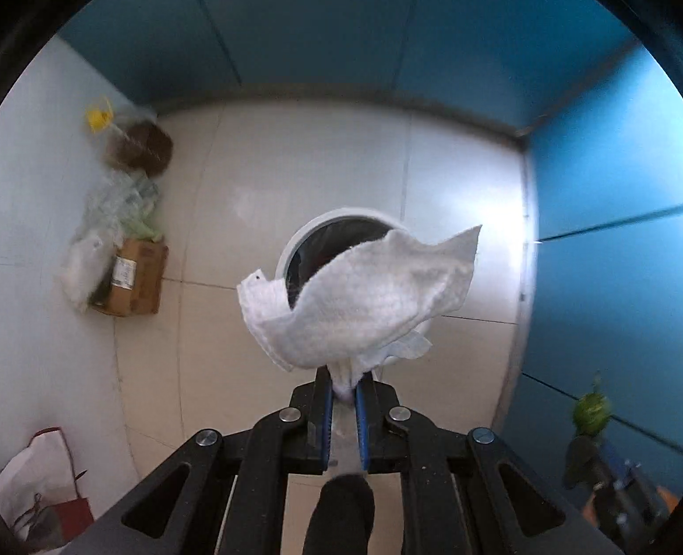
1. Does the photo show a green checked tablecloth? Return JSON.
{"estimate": false}
